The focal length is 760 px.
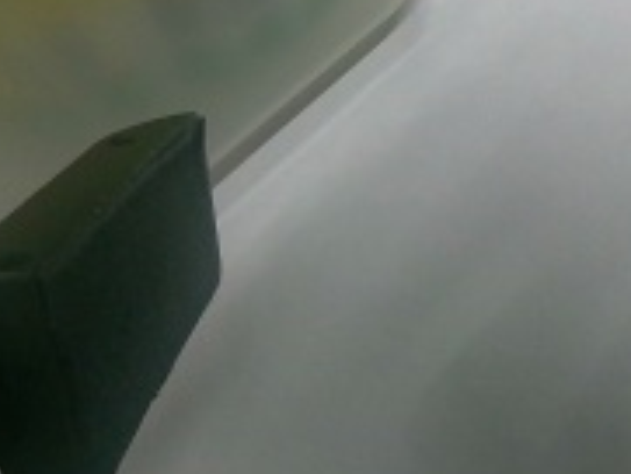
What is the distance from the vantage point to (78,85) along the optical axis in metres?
0.130

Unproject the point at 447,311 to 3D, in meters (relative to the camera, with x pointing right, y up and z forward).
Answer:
(0.024, -0.014, 0.137)

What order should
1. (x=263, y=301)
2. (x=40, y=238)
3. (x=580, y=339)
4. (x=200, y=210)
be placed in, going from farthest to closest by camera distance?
(x=263, y=301), (x=580, y=339), (x=200, y=210), (x=40, y=238)

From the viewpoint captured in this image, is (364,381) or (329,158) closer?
(364,381)

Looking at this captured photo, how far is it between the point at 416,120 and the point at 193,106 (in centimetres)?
4.6

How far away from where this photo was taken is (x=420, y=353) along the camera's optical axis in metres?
0.135

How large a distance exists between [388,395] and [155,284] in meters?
0.055

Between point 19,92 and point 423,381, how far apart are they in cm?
7.9

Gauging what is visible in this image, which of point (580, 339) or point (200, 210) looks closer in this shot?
point (200, 210)

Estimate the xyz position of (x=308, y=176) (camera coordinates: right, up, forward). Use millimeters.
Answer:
(-1, 13, 162)

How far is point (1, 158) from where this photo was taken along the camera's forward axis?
0.130 meters

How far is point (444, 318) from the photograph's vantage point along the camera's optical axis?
13.7cm

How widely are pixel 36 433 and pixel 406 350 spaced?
2.78 inches

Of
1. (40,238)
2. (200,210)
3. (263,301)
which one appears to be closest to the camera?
(40,238)

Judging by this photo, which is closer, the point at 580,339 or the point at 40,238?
the point at 40,238

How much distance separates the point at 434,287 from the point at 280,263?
0.031 metres

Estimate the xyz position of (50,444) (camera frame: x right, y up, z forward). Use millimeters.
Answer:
(-24, -20, 79)

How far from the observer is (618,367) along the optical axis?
123 millimetres

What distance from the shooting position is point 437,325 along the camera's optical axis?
0.448ft

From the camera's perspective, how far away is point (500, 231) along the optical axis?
14.3 centimetres

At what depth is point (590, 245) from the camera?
5.36 inches

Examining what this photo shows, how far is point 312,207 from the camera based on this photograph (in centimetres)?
15.8

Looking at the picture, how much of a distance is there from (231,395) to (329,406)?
0.018 metres
